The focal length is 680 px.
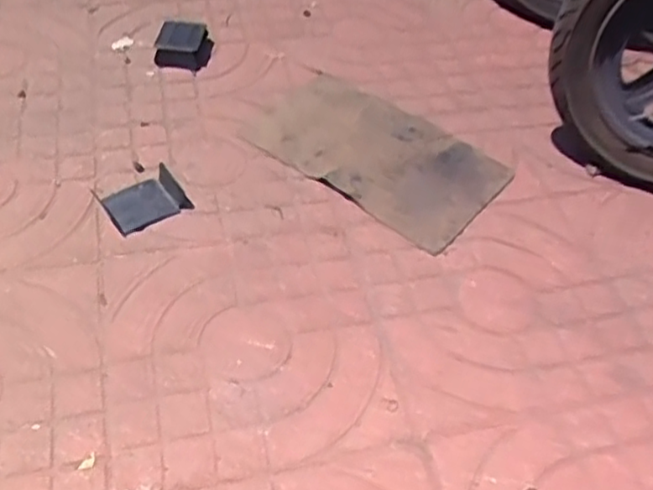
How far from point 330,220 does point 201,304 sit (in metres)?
0.204

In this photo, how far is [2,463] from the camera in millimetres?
624

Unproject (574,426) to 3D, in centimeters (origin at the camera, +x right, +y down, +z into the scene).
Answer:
(25.6, 18.8, 69.7)

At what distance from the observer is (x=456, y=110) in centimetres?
102.4

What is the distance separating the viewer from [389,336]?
0.752m

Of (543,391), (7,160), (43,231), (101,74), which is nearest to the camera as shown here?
(543,391)

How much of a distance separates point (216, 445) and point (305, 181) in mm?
386

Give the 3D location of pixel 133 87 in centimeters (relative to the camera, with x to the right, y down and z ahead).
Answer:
(-28.9, -23.6, 101.3)

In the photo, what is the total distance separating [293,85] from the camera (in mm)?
1009

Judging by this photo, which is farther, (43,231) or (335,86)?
(335,86)

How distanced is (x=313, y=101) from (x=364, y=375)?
45.6 cm

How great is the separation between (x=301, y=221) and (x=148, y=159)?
22.9 cm

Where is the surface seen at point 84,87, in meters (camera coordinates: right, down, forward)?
(-0.360, -0.234, 1.005)

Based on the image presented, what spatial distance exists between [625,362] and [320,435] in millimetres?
364

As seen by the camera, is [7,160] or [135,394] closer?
[135,394]

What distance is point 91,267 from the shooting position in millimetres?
785

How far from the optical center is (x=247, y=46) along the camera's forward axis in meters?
1.079

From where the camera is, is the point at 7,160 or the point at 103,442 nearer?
the point at 103,442

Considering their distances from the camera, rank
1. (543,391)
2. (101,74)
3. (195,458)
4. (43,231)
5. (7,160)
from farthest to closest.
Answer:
1. (101,74)
2. (7,160)
3. (43,231)
4. (543,391)
5. (195,458)

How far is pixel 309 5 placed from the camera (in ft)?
3.858

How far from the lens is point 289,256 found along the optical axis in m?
0.813

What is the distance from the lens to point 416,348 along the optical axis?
0.742 m

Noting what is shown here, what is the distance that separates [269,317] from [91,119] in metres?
0.425
